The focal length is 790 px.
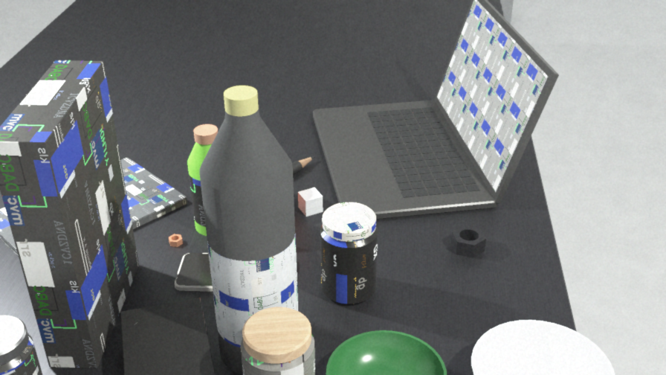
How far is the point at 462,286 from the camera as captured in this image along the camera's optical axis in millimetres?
958

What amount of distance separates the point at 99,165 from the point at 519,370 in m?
0.497

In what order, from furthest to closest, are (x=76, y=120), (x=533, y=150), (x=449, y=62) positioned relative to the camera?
1. (x=449, y=62)
2. (x=533, y=150)
3. (x=76, y=120)

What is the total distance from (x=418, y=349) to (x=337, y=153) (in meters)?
0.441

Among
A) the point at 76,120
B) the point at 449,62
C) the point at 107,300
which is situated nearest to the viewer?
the point at 76,120

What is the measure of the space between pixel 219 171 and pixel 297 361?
0.189 m

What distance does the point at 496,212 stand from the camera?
1.091 m

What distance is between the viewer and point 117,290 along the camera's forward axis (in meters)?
0.910

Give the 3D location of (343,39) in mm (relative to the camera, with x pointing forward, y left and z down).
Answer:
(1623, -21, -305)

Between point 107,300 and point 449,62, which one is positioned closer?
point 107,300

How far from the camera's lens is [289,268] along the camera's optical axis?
0.784 m

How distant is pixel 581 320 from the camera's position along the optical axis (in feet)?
7.156

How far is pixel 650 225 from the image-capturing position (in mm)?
2559

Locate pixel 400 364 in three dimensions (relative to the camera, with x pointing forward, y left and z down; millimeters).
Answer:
(839, -72, 189)

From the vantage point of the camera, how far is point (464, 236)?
1.028 metres

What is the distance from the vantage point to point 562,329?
835mm

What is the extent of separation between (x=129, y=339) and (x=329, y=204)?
377mm

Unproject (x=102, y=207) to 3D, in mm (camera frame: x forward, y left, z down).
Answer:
(851, 250, 22)

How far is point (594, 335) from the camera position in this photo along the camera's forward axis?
2.129m

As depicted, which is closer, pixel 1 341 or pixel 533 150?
pixel 1 341

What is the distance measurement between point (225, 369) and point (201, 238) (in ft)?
0.801

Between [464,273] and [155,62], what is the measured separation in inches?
32.71
